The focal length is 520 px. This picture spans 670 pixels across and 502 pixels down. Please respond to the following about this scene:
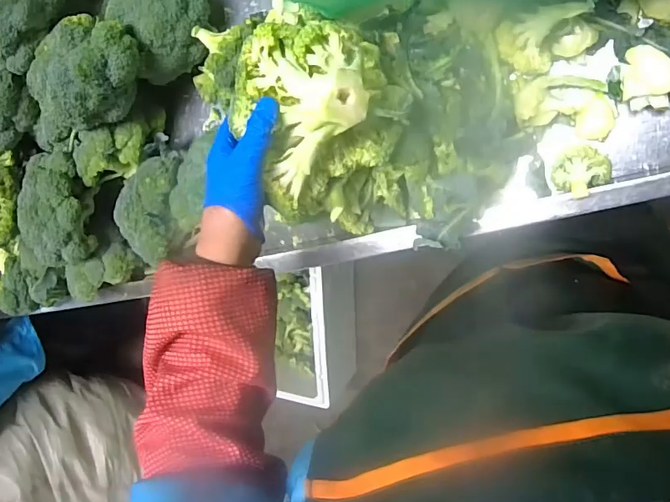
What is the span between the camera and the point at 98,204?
64.4 centimetres

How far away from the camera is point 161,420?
0.358 metres

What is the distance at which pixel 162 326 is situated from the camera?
1.239 ft

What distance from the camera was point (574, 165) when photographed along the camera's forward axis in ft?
1.456

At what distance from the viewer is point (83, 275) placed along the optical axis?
62.1cm

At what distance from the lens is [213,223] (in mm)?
390

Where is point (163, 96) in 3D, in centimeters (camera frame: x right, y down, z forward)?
(-22.5, -18.0, 59.9)

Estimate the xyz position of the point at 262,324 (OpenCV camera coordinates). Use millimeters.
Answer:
(-57, 56, 392)

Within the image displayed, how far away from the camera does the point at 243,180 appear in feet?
1.258

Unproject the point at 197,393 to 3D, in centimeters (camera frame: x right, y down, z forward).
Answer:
(-10.8, 10.5, 36.5)

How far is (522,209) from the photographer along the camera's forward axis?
46.0 centimetres

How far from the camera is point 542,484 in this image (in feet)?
0.622
